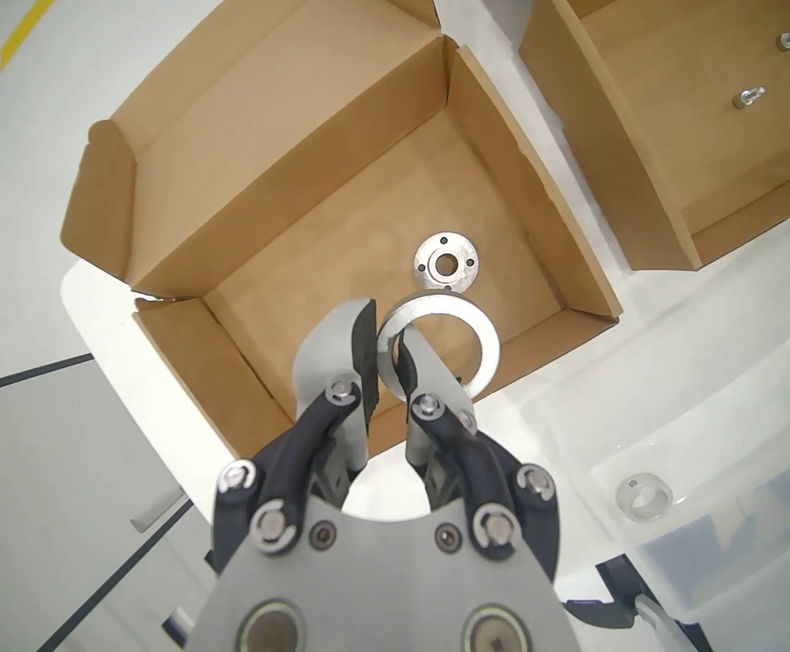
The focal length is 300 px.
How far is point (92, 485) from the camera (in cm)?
46.1
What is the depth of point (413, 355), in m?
0.110
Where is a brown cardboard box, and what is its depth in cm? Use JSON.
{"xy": [275, 175], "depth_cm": 21.5}
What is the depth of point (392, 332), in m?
0.124
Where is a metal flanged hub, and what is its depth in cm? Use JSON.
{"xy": [445, 261], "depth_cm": 25.6}
